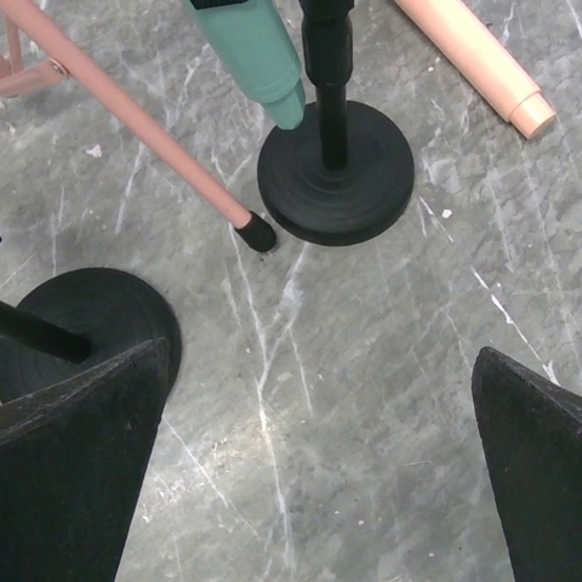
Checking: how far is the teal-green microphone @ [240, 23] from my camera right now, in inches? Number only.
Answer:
8.1
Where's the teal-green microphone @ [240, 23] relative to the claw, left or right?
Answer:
left
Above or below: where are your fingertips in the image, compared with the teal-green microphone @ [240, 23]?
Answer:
below
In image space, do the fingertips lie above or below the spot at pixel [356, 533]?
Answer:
above
